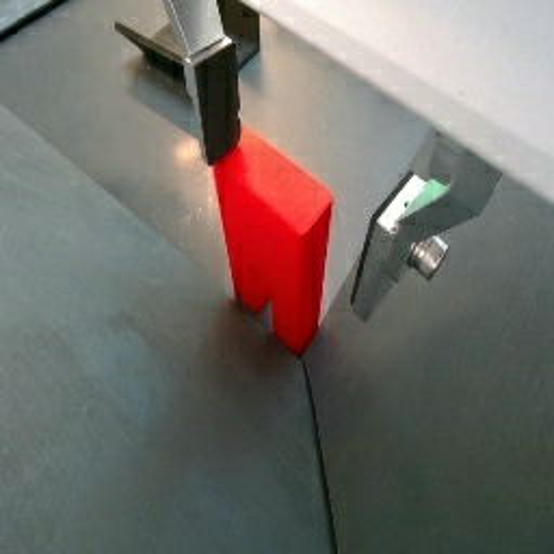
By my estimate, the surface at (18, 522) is nine centimetres from the camera.
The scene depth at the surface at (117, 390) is thirteen centimetres.
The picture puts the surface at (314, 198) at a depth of sixteen centimetres.
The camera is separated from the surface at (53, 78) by thirty-nine centimetres.
